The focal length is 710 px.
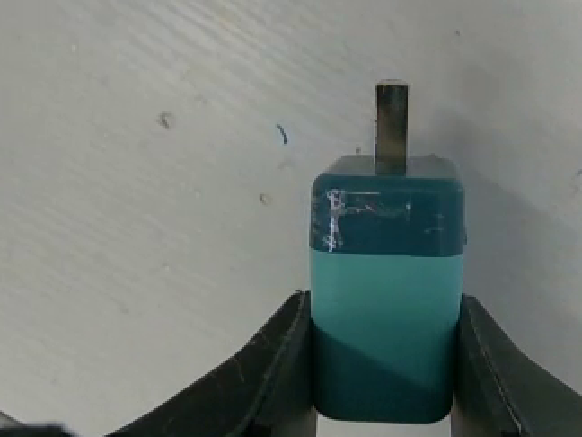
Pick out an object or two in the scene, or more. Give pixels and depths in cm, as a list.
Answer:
- plug [387, 236]: 12.2 cm

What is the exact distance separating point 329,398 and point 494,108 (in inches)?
3.69

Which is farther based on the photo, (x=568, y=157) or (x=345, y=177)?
(x=568, y=157)

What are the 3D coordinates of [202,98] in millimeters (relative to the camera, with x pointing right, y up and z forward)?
(-22, 30, 181)

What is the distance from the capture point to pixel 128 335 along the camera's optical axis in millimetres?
210

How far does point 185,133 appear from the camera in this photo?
18.5cm

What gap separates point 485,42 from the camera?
155 mm

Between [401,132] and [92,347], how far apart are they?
0.415 feet

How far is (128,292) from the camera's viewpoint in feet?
0.68

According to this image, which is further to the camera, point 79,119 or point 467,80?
point 79,119

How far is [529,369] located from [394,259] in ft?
0.10

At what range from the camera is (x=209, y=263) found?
19.5 centimetres

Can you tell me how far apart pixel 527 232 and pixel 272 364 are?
88 millimetres

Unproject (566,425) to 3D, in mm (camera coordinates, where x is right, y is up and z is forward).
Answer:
(31, -23, 76)

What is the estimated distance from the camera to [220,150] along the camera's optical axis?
0.18 meters

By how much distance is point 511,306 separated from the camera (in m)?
0.17

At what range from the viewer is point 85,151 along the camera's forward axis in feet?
0.64

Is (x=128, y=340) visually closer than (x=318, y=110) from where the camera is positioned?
No
